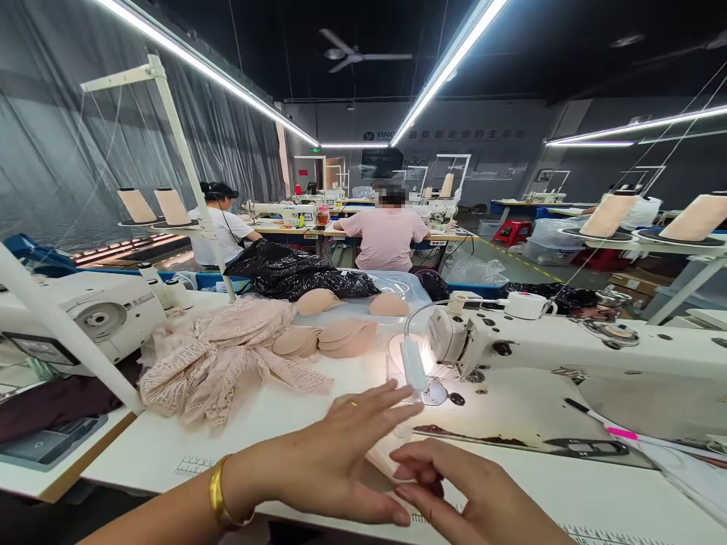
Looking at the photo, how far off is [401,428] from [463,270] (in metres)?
1.632

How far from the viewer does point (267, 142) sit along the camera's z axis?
14.397 feet

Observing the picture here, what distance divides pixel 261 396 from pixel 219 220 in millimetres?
1294

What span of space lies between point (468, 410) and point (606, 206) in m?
0.562

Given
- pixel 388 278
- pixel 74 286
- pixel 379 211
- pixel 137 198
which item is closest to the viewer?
pixel 74 286

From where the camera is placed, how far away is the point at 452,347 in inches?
12.54

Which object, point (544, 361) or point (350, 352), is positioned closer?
point (544, 361)

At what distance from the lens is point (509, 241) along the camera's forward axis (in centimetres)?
403.0

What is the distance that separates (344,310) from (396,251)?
32.52 inches

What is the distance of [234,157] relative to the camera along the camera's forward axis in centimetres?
362.3

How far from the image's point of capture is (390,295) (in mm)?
706

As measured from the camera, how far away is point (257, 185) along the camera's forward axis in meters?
4.490

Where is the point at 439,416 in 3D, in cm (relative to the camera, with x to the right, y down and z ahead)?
(11.9, 30.4, 38.7)

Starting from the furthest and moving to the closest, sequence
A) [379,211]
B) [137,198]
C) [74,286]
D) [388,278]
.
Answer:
[379,211], [388,278], [137,198], [74,286]

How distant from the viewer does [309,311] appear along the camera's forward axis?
58.0cm

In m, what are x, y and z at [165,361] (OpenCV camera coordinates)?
(-0.337, 0.201, 0.366)

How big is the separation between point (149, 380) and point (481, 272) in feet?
6.181

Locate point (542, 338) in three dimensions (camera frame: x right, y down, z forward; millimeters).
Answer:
(238, 118, 343)

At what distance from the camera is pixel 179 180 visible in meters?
2.744

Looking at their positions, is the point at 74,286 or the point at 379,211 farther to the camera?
the point at 379,211

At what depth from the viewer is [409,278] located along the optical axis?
2.813 ft

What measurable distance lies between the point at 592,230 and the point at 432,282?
14.96 inches

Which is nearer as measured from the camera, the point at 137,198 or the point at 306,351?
the point at 306,351
